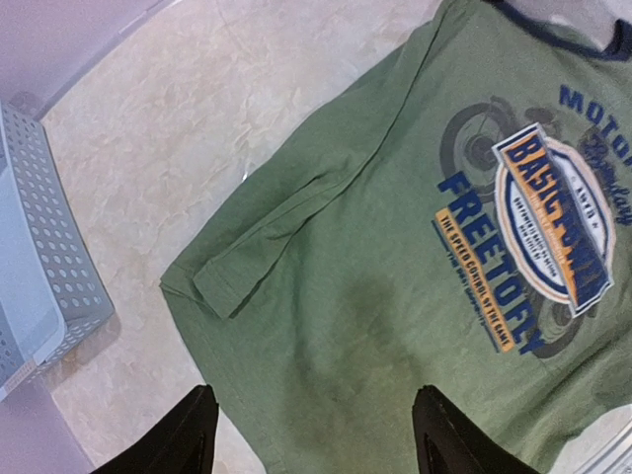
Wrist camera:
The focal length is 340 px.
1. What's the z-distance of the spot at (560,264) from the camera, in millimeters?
246
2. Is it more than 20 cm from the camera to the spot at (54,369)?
Yes
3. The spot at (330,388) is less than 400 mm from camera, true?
Yes
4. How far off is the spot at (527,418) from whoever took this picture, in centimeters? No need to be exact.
24
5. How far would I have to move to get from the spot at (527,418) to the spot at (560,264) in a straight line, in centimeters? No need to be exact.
15
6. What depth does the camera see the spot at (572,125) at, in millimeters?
254
